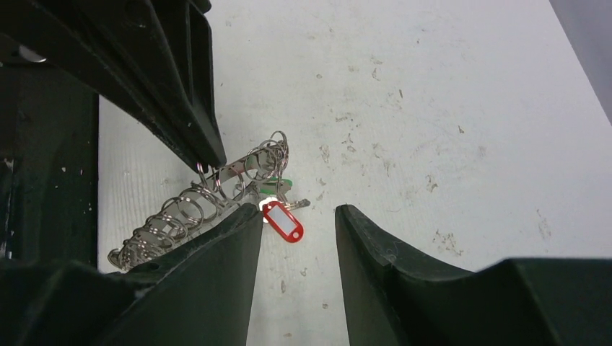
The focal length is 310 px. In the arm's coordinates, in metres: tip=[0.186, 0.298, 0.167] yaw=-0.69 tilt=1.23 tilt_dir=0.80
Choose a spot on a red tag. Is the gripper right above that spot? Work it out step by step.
Red tag: at (283, 223)
Where the gripper would land: (261, 249)
Gap right in the image: about 0.022 m
Gap up in the image: about 0.027 m
Image right, in the arm's axes = (cos(yaw), sin(yaw)) = (cos(-0.69), sin(-0.69)) = (0.771, -0.637)
Image up, in the arm's axes = (-sin(yaw), cos(yaw)) = (0.637, 0.771)
Move = gap right * image right + gap up * image up = 0.022 * (0.771, -0.637) + 0.027 * (0.637, 0.771) = (0.034, 0.007) m
New position = tip + move = (0.186, 0.298) + (0.034, 0.007) = (0.220, 0.305) m
Length of the move = sqrt(0.034^2 + 0.007^2) = 0.035 m
Lined up (within 0.02 m)? 0.035 >= 0.02, so no
